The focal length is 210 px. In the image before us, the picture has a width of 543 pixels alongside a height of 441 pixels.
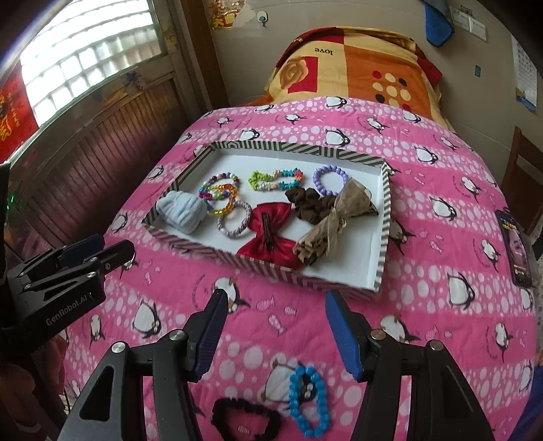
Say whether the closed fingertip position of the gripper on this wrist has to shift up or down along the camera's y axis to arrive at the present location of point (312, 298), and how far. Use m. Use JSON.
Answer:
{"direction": "down", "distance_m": 0.025}

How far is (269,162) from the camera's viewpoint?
1.185 ft

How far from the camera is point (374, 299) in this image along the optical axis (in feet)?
0.664

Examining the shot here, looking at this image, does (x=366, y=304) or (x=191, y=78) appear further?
(x=191, y=78)

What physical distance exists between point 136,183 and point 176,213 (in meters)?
0.395

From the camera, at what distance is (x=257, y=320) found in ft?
0.687

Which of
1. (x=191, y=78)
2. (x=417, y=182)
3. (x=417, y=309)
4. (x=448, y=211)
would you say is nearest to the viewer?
(x=417, y=309)

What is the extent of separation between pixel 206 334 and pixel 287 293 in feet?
0.494

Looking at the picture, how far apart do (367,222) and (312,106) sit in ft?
1.150

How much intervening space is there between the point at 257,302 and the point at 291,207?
13.2 centimetres

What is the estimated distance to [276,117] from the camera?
44.7 centimetres

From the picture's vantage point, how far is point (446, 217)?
24.3 cm

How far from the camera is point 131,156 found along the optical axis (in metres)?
0.471

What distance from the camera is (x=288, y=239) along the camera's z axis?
9.89 inches

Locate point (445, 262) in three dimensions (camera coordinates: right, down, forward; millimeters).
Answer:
(228, 29, 208)

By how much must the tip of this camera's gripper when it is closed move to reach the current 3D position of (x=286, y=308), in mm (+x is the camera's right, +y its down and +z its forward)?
(13, 36, 83)

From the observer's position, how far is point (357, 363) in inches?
2.52

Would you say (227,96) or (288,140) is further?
(227,96)

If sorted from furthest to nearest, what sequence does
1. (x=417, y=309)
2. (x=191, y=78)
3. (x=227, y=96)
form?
1. (x=227, y=96)
2. (x=191, y=78)
3. (x=417, y=309)

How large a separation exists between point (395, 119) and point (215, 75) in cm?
70.2

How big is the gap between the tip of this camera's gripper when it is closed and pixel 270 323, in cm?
9.2

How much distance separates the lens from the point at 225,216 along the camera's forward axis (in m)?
0.299

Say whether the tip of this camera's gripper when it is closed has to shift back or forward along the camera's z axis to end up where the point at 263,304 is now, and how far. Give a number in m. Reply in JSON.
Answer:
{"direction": "forward", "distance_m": 0.089}

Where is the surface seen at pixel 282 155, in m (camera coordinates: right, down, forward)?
(0.017, -0.153, 0.355)

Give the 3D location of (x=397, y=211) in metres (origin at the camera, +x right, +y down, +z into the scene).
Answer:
(0.181, -0.042, 0.264)

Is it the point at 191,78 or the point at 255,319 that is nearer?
the point at 255,319

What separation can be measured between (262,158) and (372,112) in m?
0.291
